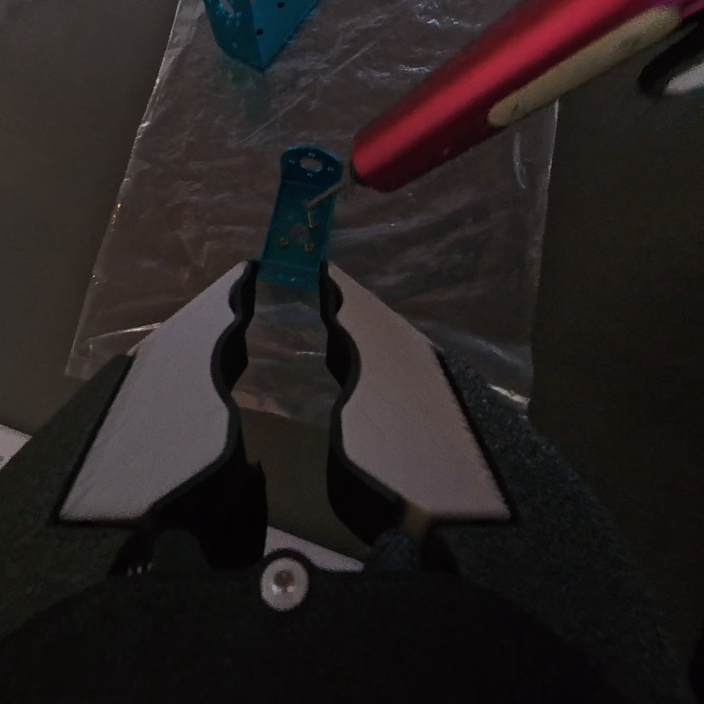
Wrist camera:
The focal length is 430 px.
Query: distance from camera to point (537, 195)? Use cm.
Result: Depth: 17.8 centimetres.
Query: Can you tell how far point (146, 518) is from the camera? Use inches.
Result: Maybe 2.4 inches.
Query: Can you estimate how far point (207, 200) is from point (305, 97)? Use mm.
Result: I get 64 millimetres.
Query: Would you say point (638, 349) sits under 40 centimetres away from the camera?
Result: Yes
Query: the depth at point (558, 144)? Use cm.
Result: I'd say 18.1 centimetres.
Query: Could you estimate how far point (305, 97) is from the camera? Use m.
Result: Point (305, 97) sits about 0.177 metres away.
